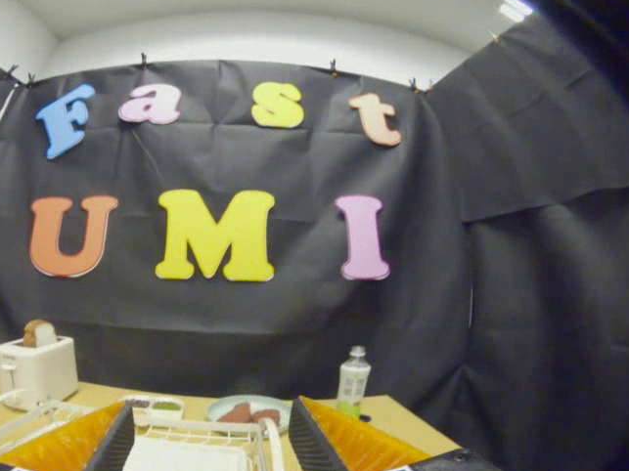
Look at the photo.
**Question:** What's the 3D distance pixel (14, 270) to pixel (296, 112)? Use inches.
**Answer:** 46.0 in.

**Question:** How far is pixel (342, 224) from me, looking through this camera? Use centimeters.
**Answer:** 100.8 cm.

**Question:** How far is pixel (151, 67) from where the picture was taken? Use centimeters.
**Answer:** 99.3 cm.

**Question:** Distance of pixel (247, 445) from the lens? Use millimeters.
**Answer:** 418 mm.

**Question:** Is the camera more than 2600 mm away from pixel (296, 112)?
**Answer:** Nope.

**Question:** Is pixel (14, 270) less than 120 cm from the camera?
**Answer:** Yep.

